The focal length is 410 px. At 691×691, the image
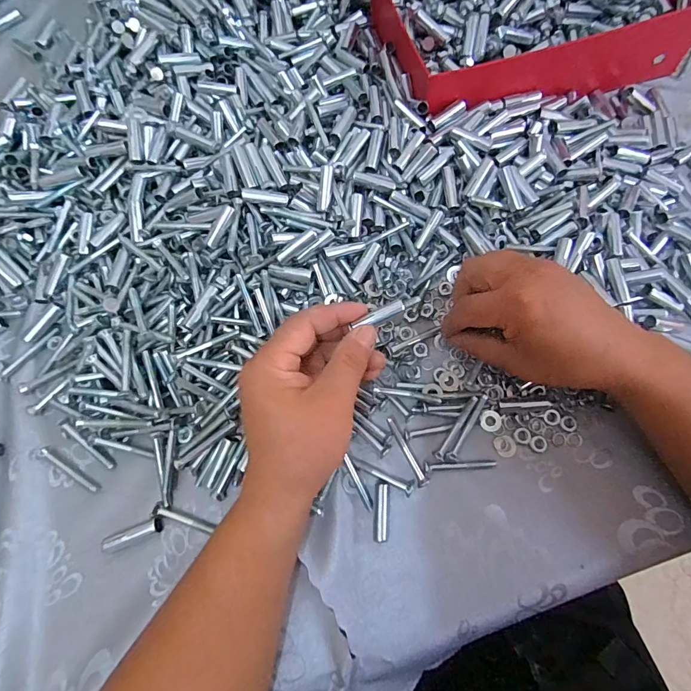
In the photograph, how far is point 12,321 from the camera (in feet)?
1.289

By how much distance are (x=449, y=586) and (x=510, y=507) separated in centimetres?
7.1

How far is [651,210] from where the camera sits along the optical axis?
0.329 meters

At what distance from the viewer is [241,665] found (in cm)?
25.0

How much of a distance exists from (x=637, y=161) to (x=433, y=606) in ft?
1.405

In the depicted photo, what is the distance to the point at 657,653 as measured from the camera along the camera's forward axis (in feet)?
3.088

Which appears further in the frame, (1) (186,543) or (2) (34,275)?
(2) (34,275)

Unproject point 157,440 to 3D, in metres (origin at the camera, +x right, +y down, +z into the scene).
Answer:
(-0.144, 0.071, 0.341)

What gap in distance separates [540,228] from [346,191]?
176mm

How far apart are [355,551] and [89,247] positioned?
34.5 cm

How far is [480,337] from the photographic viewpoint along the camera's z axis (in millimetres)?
297

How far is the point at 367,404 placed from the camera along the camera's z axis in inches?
13.26

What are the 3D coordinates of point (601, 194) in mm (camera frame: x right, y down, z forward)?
(231, -137, 338)

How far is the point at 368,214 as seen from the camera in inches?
14.22

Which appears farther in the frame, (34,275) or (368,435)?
(34,275)

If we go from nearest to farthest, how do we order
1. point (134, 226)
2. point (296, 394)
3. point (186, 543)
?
point (296, 394) → point (186, 543) → point (134, 226)

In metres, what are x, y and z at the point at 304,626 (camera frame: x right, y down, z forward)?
(-0.026, 0.192, 0.304)

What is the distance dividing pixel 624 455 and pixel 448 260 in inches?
8.29

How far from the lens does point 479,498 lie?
0.312 metres

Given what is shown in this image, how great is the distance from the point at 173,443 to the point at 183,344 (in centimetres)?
7.8

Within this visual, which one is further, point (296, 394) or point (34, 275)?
point (34, 275)

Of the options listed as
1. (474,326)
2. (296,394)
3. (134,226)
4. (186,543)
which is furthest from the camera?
(134,226)

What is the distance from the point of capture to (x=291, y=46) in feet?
1.422
